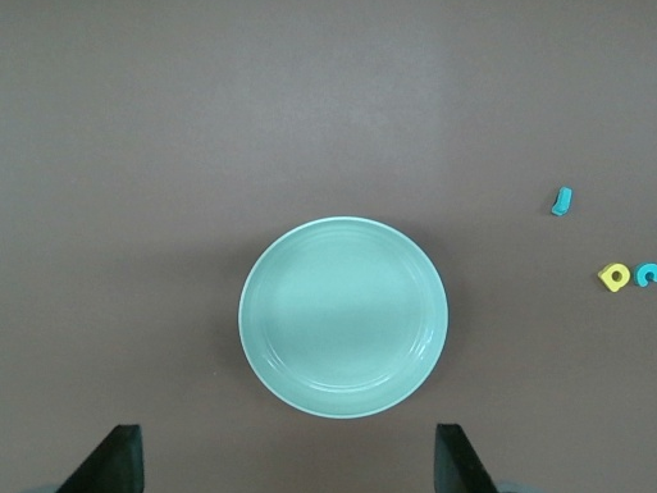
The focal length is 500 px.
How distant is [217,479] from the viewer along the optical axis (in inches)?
20.30

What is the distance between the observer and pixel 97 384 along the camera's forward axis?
497 millimetres

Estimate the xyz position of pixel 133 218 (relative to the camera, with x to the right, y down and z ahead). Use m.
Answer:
(-0.187, -0.027, 0.472)

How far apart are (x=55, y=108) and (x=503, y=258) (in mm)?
448

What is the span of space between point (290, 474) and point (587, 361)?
0.327 meters

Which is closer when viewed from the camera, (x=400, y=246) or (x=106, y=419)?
(x=400, y=246)

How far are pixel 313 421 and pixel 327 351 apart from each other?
3.13 inches

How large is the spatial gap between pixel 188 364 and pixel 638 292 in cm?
45.5

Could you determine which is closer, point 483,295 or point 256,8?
point 256,8

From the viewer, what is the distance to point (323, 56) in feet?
1.489

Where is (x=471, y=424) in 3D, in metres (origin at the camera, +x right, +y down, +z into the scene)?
(0.148, 0.184, 0.513)

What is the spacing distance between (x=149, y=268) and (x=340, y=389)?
222 mm

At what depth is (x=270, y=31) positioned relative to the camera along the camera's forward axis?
0.449 m

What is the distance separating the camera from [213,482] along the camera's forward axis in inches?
20.31

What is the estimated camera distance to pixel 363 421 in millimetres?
509

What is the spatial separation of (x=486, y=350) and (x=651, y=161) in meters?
0.240

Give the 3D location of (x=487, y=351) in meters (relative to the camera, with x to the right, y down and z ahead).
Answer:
(0.160, 0.106, 0.501)

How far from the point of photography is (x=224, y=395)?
1.646ft

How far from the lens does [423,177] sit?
18.62 inches

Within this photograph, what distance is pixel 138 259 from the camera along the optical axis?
47.8 centimetres

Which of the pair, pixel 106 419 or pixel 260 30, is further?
pixel 106 419
